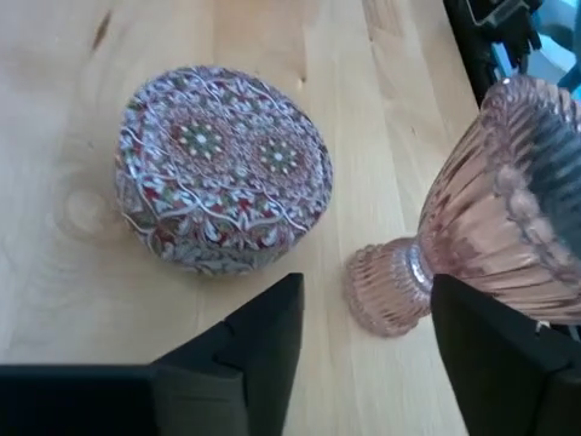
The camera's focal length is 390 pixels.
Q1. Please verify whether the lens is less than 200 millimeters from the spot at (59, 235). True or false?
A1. true

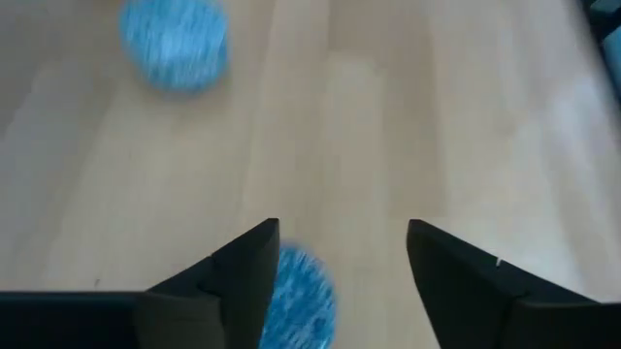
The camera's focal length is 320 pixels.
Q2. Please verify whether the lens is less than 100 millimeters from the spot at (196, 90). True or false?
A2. false

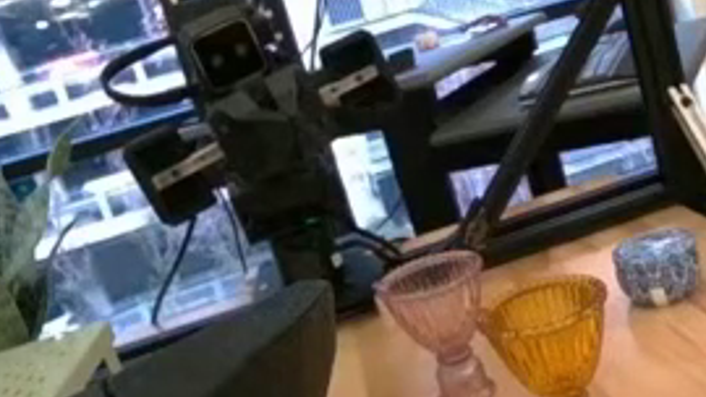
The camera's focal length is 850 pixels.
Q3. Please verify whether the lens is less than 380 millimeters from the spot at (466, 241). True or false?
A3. false

